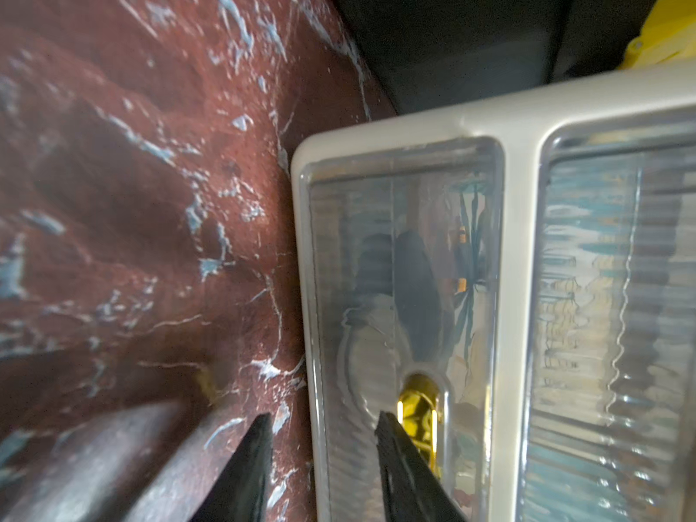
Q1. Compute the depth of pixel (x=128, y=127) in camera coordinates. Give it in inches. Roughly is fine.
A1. 3

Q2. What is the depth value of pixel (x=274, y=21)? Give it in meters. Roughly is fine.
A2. 0.12

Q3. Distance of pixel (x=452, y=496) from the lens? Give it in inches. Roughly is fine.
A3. 4

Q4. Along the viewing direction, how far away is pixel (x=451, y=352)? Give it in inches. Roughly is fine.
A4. 4

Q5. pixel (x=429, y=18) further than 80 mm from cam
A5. Yes.

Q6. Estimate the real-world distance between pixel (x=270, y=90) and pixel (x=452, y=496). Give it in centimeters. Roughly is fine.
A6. 16

